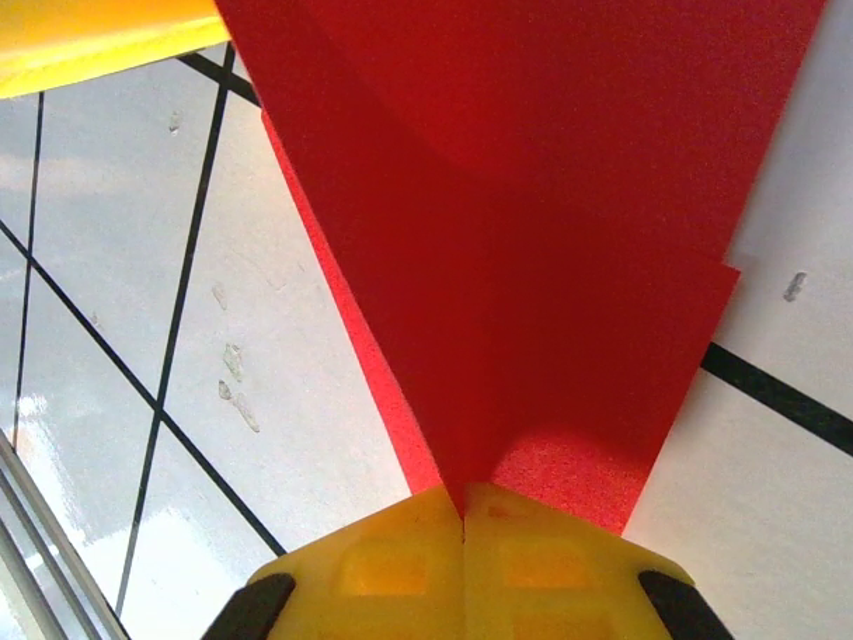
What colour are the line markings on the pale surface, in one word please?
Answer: Black
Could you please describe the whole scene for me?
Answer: A large, folded red sheet stretches up from the tips of the yellow gripper fingers at the bottom of the view. Beneath it is a pale, glossy surface crossed by dark lines, with a few small scuffs. Part of a bright yellow object shows at the top left, and a metallic-looking edge runs along the bottom left.
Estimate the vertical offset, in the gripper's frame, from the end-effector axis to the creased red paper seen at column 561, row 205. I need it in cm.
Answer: up by 4.9cm
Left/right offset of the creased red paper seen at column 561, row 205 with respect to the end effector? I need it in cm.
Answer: right by 1.5cm
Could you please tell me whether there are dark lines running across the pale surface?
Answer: Yes, there are.
